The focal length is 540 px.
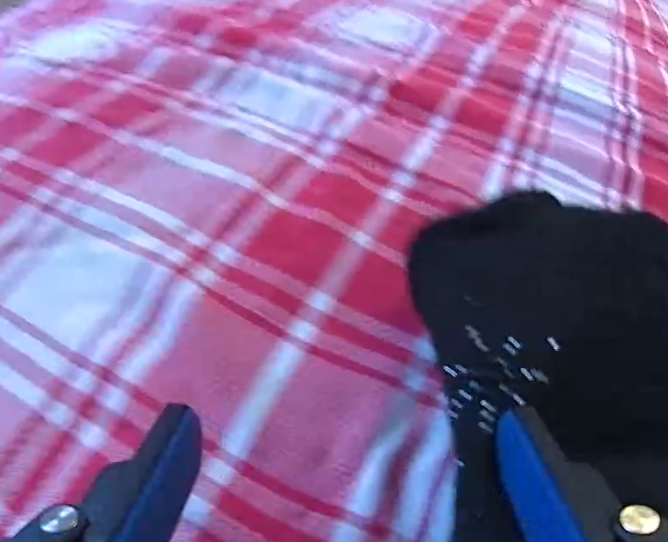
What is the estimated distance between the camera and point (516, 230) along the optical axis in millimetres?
186

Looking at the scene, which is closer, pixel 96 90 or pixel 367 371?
pixel 367 371

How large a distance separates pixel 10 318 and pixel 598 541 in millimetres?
185

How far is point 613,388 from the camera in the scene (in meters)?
0.144

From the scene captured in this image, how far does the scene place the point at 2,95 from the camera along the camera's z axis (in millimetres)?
251

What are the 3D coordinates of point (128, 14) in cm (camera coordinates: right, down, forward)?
(-15.4, -19.2, 34.4)

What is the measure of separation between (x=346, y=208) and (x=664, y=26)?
0.754m

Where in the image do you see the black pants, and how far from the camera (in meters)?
[664, 369], 0.146 meters

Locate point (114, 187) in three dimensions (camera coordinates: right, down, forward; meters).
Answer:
(-0.093, -0.035, 0.210)

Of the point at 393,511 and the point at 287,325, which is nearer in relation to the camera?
the point at 393,511

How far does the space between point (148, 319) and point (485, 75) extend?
0.938ft

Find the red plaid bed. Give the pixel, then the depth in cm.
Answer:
(185, 223), 20.3 cm

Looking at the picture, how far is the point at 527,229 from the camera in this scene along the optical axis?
0.186 meters

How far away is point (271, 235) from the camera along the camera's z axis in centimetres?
20.6

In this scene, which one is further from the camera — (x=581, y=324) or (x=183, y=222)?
(x=183, y=222)

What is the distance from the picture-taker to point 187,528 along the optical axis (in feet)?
0.427

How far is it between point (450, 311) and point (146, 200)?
12.9 cm

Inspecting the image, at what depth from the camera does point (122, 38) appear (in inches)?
12.30

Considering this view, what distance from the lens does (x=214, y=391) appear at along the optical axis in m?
0.159
